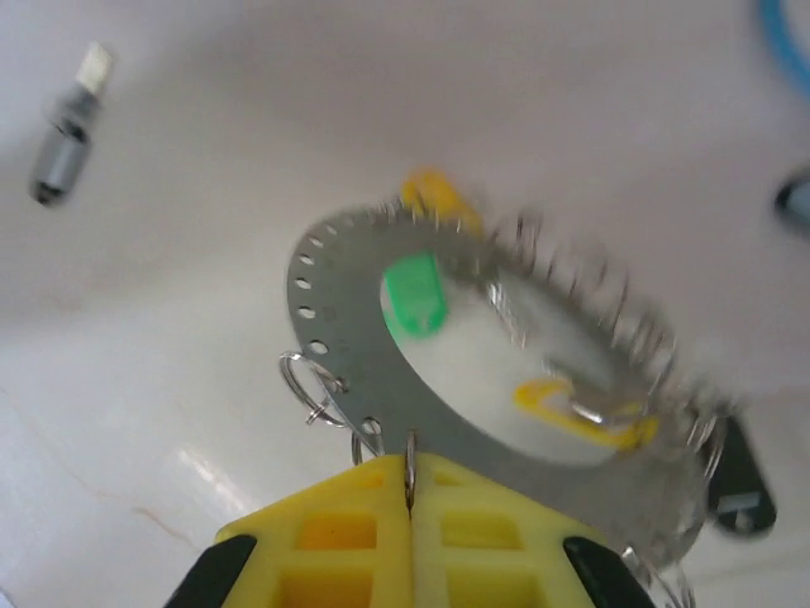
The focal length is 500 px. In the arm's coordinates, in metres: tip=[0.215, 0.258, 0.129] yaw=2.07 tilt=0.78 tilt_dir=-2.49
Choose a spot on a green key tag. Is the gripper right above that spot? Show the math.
Green key tag: pixel (414, 297)
Going straight down, the gripper lands at: (450, 470)
Gap right in the picture ≈ -0.011 m
Gap up in the picture ≈ 0.068 m
Picture right, in the arm's axes = (cos(yaw), sin(yaw)) = (cos(2.07), sin(2.07)) = (-0.479, 0.878)
Picture up, in the arm's axes = (-sin(yaw), cos(yaw)) = (-0.878, -0.479)
Move = gap right · picture right + gap up · picture up = -0.011 · (-0.479, 0.878) + 0.068 · (-0.878, -0.479) = (-0.054, -0.042) m
Target = tip + move = (0.215, 0.258) + (-0.054, -0.042) = (0.161, 0.216) m
Distance to move = √((-0.054)² + (-0.042)²) = 0.068 m
Lined up (within 0.02 m)? 0.068 ≥ 0.02, so no
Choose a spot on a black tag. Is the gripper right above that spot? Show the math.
Black tag: pixel (743, 488)
Going straight down, the gripper lands at: (450, 470)
Gap right in the picture ≈ 0.108 m
Gap up in the picture ≈ -0.005 m
Picture right, in the arm's axes = (cos(yaw), sin(yaw)) = (cos(2.07), sin(2.07)) = (-0.479, 0.878)
Picture up, in the arm's axes = (-sin(yaw), cos(yaw)) = (-0.878, -0.479)
Move = gap right · picture right + gap up · picture up = 0.108 · (-0.479, 0.878) + (-0.005) · (-0.878, -0.479) = (-0.047, 0.097) m
Target = tip + move = (0.215, 0.258) + (-0.047, 0.097) = (0.168, 0.355) m
Distance to move = √((-0.047)² + 0.097²) = 0.108 m
Lined up (within 0.02 m)? 0.108 ≥ 0.02, so no
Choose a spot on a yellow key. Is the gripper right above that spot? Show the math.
Yellow key: pixel (557, 403)
Going straight down, the gripper lands at: (450, 470)
Gap right in the picture ≈ 0.044 m
Gap up in the picture ≈ 0.026 m
Picture right, in the arm's axes = (cos(yaw), sin(yaw)) = (cos(2.07), sin(2.07)) = (-0.479, 0.878)
Picture up, in the arm's axes = (-sin(yaw), cos(yaw)) = (-0.878, -0.479)
Move = gap right · picture right + gap up · picture up = 0.044 · (-0.479, 0.878) + 0.026 · (-0.878, -0.479) = (-0.044, 0.026) m
Target = tip + move = (0.215, 0.258) + (-0.044, 0.026) = (0.171, 0.284) m
Distance to move = √((-0.044)² + 0.026²) = 0.051 m
Lined up (within 0.02 m)? 0.051 ≥ 0.02, so no
